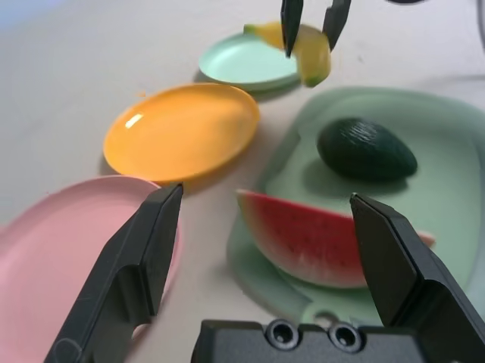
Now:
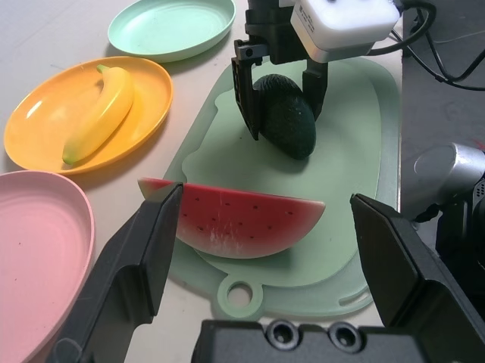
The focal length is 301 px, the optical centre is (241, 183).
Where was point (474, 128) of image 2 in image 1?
out of view
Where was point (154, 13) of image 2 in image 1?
[242, 47]
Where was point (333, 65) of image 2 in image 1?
[424, 104]
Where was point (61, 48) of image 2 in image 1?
[158, 73]
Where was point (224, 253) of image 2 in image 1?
[312, 278]
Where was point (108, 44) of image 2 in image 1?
[197, 72]
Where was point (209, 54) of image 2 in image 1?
[294, 86]
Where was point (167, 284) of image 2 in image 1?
[247, 301]
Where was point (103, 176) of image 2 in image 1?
[188, 188]
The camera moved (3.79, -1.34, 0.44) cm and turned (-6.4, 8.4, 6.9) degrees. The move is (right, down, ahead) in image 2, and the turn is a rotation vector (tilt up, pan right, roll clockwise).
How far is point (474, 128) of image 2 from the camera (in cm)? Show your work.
Match in image 1: out of view, so can't triangulate
Depth ≈ 114.6 cm
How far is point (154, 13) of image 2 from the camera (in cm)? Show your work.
Match in image 1: (242, 47)
Lens distortion: small
With the camera's turn undone = (242, 47) rotated by (6.4, -8.4, -6.9) degrees = (177, 5)
Shift in x = 177 - 154 = 23 px
Pixels from centre = 177 - 241 = -64 px
Depth = (focal length * move right - pixels from centre * move ahead) / shift = (301 * 3.79 - (-64) * 0.44) / 23 = (1140.79 - (-28.16)) / 23 = 1168.95 / 23 = 50.8 cm
